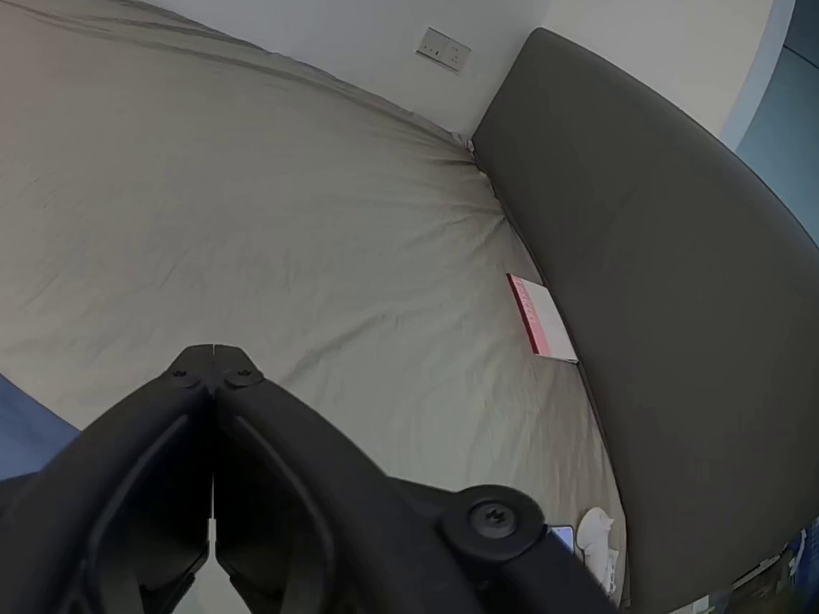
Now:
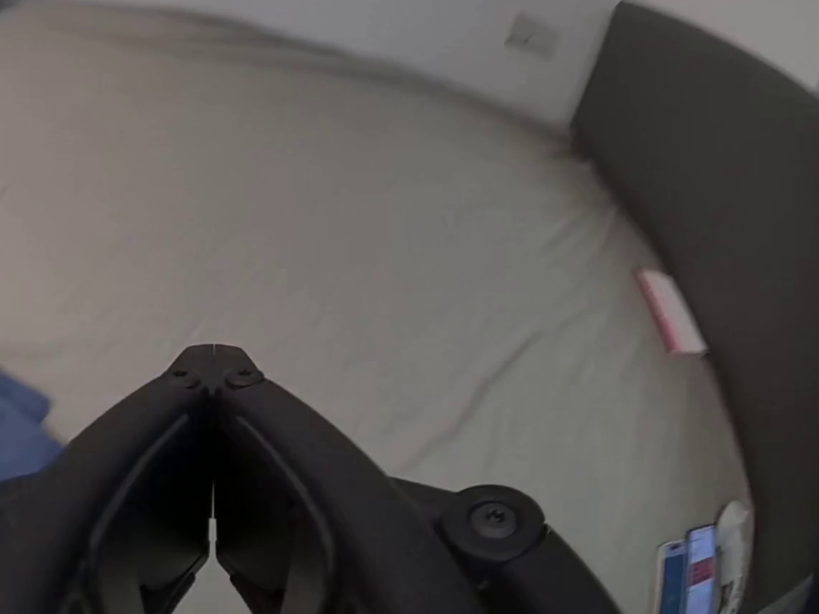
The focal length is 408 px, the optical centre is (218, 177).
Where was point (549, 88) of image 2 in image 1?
[453, 101]
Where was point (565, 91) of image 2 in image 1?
[470, 106]
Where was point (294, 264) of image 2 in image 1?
[155, 232]
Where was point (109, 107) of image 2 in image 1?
[20, 80]
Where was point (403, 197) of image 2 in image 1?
[272, 185]
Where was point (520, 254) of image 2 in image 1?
[379, 247]
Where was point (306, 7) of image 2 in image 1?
[226, 1]
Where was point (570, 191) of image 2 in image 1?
[453, 197]
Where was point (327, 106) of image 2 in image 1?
[223, 96]
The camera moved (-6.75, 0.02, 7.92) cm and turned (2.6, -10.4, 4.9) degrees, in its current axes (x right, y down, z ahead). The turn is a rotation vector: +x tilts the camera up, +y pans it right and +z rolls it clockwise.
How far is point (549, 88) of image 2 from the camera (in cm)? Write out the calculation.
Match in image 1: (453, 101)
Lens distortion: too large to triangulate
Depth ≈ 104.5 cm
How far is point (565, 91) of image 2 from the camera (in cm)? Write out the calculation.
Match in image 1: (470, 106)
Lens distortion: too large to triangulate
Depth ≈ 102.5 cm
